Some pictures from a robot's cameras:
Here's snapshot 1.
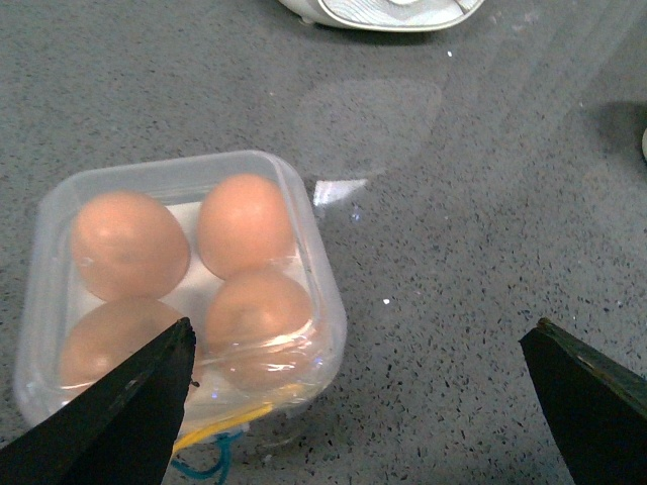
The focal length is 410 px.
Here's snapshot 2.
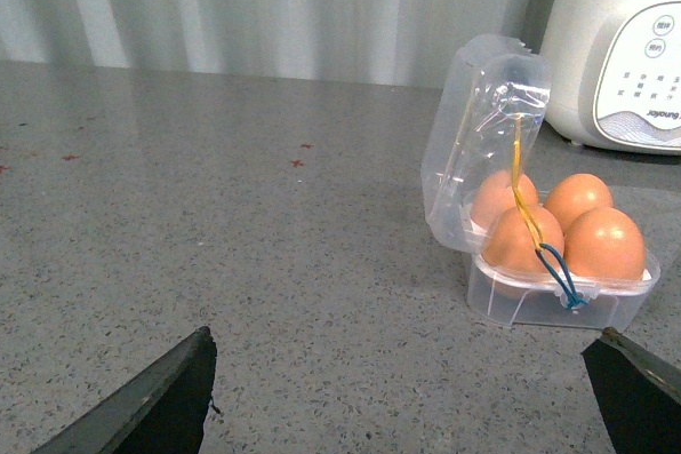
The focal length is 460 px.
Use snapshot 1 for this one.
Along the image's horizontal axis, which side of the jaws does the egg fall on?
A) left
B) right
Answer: A
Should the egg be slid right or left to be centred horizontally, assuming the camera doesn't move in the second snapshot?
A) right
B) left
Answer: B
